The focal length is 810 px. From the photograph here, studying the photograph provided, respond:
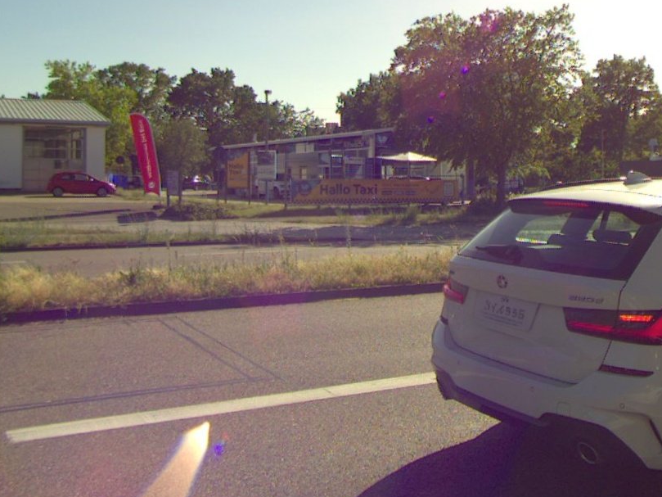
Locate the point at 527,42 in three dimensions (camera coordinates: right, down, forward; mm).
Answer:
(7994, -8016, 31630)

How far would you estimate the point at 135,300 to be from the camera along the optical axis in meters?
8.60

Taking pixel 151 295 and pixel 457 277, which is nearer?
pixel 457 277

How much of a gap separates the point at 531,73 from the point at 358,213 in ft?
29.0

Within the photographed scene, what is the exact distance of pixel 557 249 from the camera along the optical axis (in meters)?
3.75

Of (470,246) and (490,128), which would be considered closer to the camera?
(470,246)

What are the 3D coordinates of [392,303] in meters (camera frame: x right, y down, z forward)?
(0.68, 0.56, 8.72)

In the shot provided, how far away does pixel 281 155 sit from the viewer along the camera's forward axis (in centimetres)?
5151

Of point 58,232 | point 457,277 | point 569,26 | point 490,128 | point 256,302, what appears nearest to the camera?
point 457,277

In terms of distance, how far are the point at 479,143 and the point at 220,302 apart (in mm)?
22461

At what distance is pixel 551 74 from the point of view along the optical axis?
107 feet

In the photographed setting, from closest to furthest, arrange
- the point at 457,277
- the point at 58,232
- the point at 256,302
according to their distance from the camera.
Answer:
1. the point at 457,277
2. the point at 256,302
3. the point at 58,232

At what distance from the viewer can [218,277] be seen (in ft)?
30.8

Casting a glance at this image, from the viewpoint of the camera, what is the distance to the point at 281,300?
9.17 metres

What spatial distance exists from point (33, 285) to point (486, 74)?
26.5 metres

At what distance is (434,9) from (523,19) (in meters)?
4.89

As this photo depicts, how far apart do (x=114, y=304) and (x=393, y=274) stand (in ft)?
11.3

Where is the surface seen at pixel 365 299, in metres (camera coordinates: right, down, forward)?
(0.41, 0.54, 9.22)

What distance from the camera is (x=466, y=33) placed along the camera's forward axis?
113 ft

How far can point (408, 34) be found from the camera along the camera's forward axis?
32.7m

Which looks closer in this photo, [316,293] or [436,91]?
[316,293]

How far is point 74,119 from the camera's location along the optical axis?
2166 inches

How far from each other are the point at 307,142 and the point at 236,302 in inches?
1765
